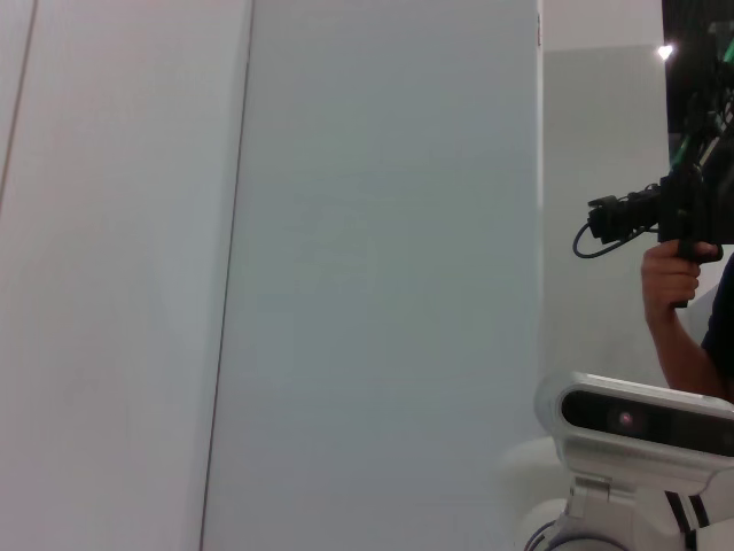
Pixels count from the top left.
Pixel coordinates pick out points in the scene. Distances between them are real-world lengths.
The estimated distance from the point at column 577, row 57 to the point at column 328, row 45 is 30 inches.
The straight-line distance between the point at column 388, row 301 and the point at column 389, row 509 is 9 inches.
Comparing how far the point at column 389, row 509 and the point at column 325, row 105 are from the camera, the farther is the point at column 325, row 105.
